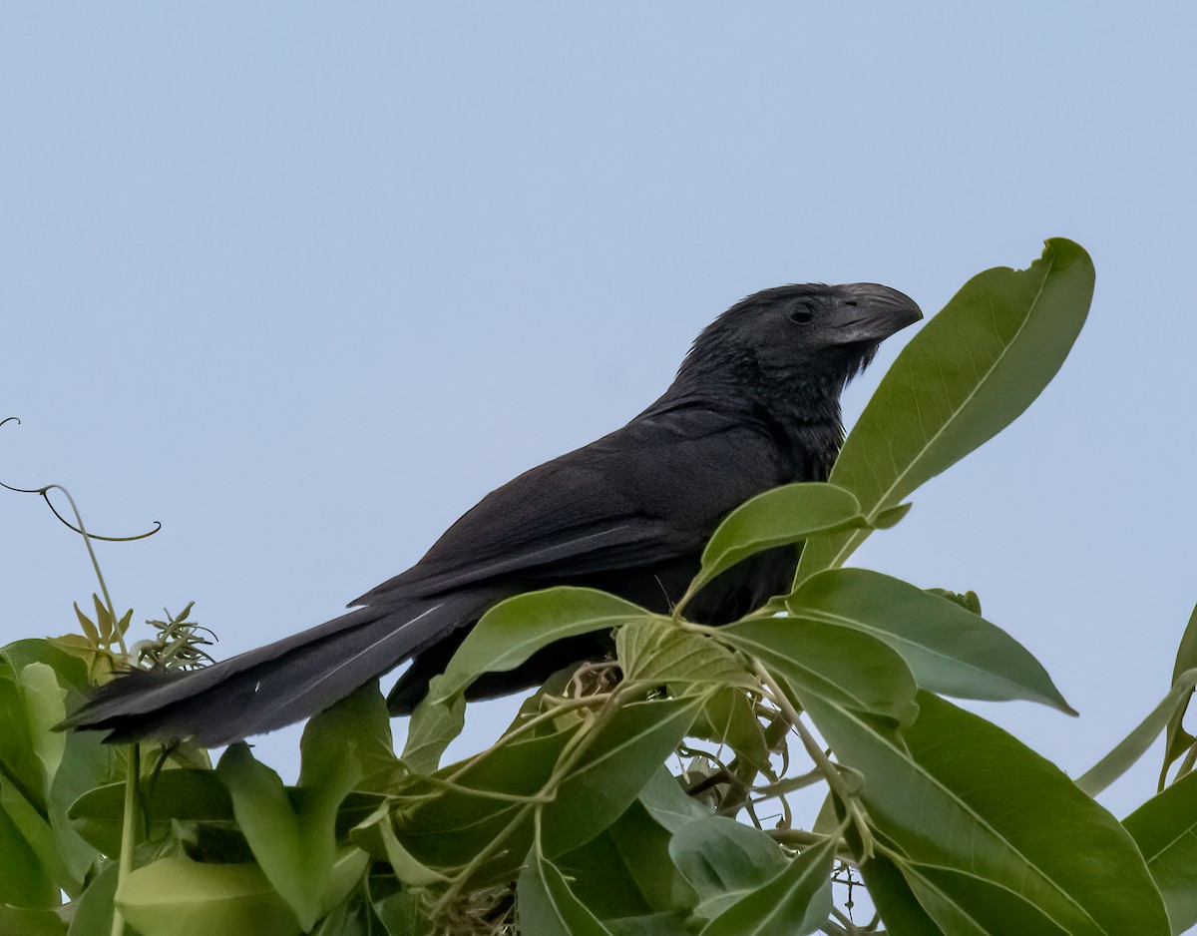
max dimension of the black bird - 310 mm.
distance camera to the black bird - 693 mm.
